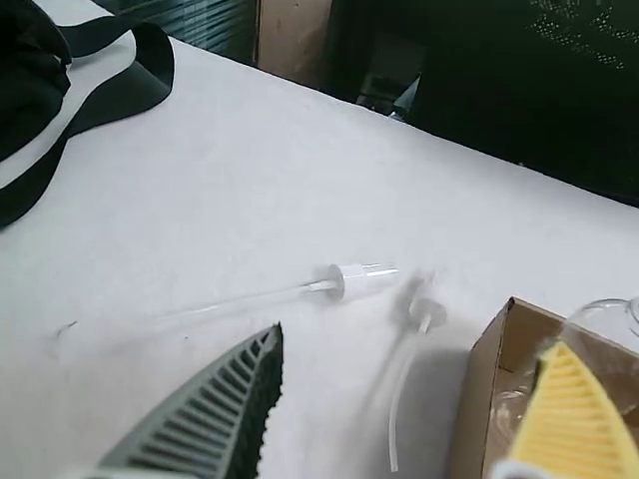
### So how far is the brown board at 291,34 from the black strap at 128,92?
78.0 centimeters

### Could you estimate how far the spot at 109,409 is from the camera?
21.1 centimeters

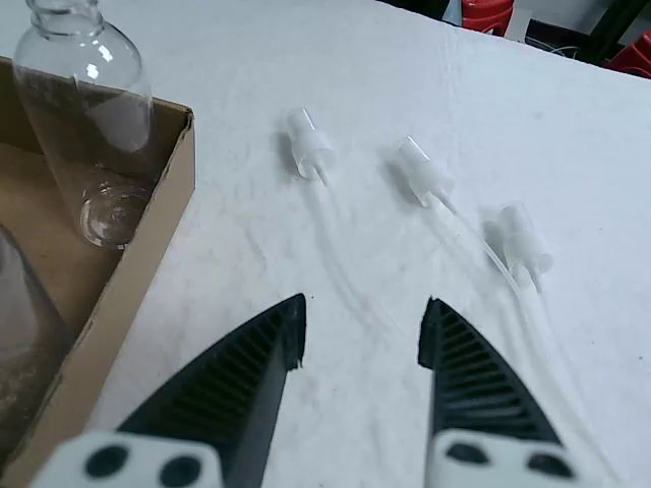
### So how far is the box wall at 162,203 from the spot at 253,147?
9.0 centimeters

### Could you estimate how far the box wall at 162,203 is from the camera?
19.6 centimeters

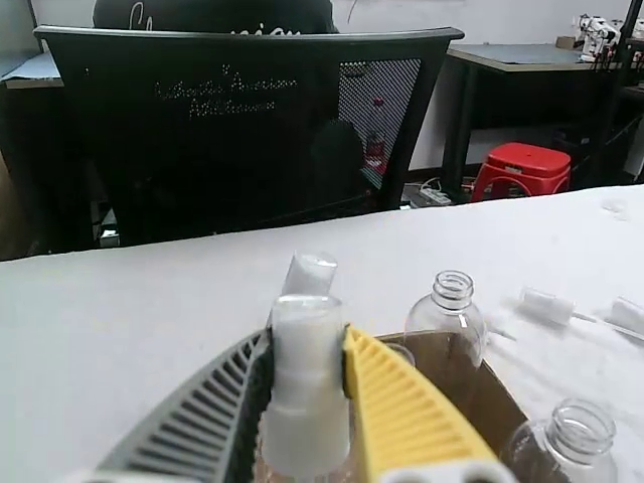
### So how far is the red stool at 528,161 from the spot at 629,308?
130.2 centimeters

### Could you estimate how far the spot at 598,466 is from the camera?
15.8 centimeters

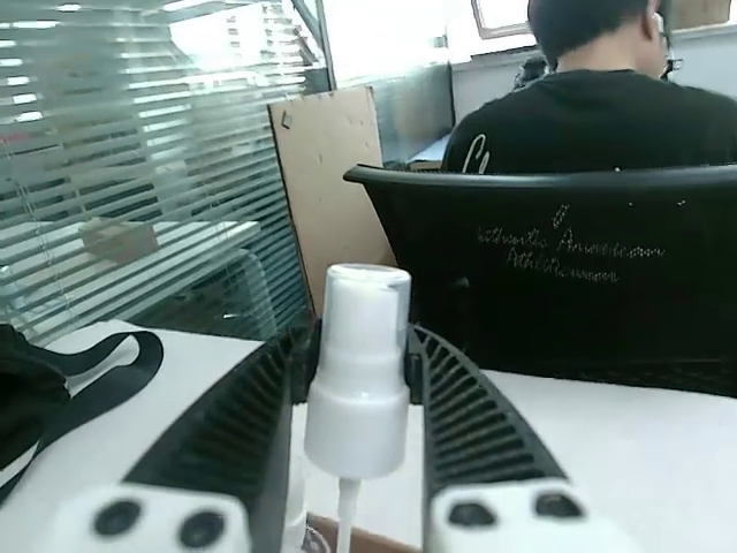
### So how far is the black chair at 553,266 from the spot at 199,106?
81.0 centimeters

### Could you estimate how far the spot at 466,145 is from the camera?
80.1 centimeters

